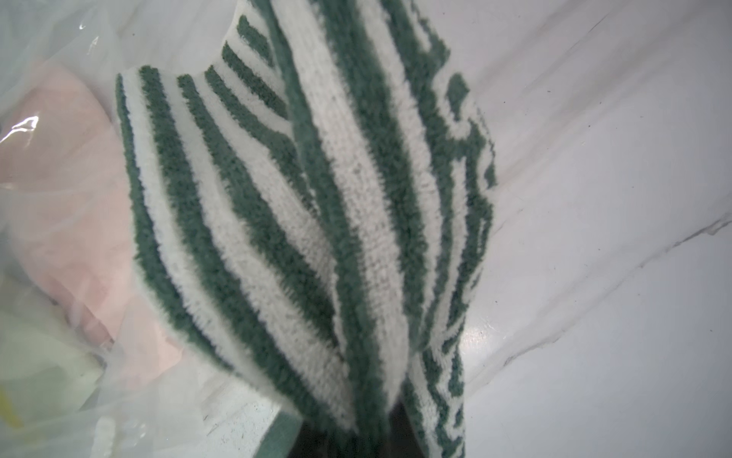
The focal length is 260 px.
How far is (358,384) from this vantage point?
6.1cm

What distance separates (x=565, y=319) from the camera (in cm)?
21.3

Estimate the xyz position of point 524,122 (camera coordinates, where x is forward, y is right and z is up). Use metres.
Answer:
(0.209, 0.135, 0.081)

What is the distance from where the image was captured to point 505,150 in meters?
0.213

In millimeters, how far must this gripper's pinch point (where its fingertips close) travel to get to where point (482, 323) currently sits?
172

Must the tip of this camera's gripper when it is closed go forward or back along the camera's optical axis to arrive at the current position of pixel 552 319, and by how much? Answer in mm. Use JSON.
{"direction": "forward", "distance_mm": 120}

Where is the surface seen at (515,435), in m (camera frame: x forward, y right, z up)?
(0.227, 0.140, -0.171)

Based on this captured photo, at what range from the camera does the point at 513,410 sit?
22.6 cm

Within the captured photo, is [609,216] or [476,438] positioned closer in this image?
[609,216]

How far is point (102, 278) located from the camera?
27.9 centimetres

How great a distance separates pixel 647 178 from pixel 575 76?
0.300 ft

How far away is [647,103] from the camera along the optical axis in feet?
0.632

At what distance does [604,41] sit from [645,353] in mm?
230

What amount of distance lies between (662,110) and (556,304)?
15.6 cm

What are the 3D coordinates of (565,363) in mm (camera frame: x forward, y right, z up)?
(216, 175, -106)

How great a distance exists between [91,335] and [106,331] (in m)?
0.017

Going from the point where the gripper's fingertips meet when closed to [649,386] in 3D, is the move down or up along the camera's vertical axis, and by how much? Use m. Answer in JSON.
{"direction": "down", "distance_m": 0.067}

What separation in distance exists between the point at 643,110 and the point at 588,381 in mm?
204

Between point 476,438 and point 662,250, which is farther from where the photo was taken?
point 476,438

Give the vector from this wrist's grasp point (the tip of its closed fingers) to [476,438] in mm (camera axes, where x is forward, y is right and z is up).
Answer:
(138, 107, -128)

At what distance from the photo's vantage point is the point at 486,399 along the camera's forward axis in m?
0.230

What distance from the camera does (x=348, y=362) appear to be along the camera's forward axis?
0.061 metres

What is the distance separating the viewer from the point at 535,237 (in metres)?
0.213

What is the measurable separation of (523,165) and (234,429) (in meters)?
0.381
